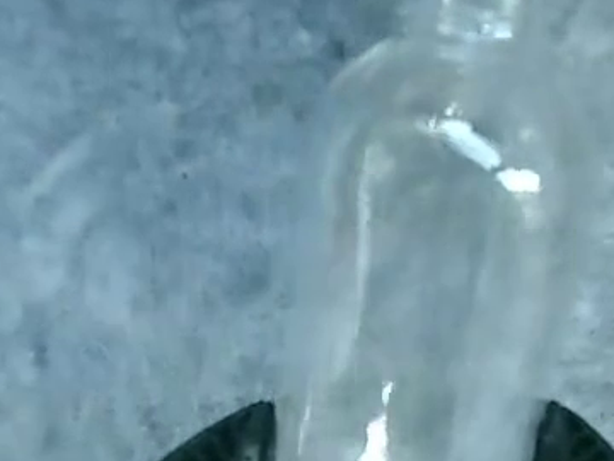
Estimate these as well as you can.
What's the straight distance from the point at <9, 304> over to the topless bottle near <422, 265> (metres)? Tell me briefly. 0.076 meters or so.
Find the depth of the topless bottle near <422, 265>. I need it in metres. Tell me briefly. Roughly 0.128 meters from the viewpoint.
depth from camera for the point at <572, 134>
I need it in metres. Tell me briefly. 0.130 meters, roughly.
Find the depth of the point at <386, 340>. I need it in metres. Tell me briefly. I'd say 0.132 meters.
Say the depth of the point at <360, 164>. I need it in metres. Tell me briefly. The point at <360, 164> sits about 0.131 meters away.
Give me the range from the camera to the point at <446, 188>. I need it in metres. Tell me briefly. Roughly 0.124 meters.
